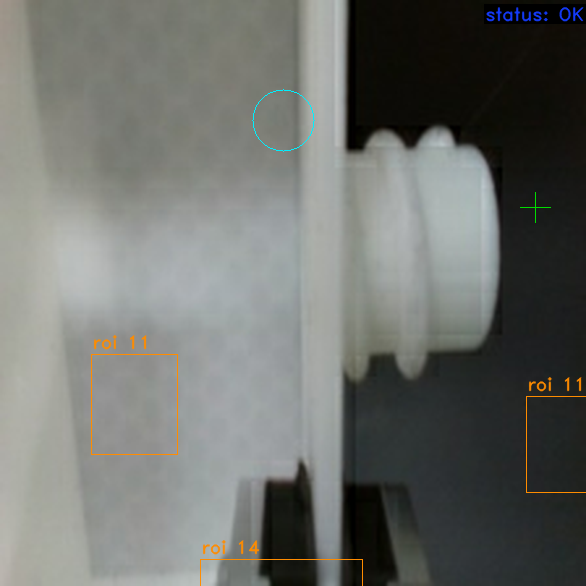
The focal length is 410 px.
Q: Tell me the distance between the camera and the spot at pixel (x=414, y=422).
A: 136 mm
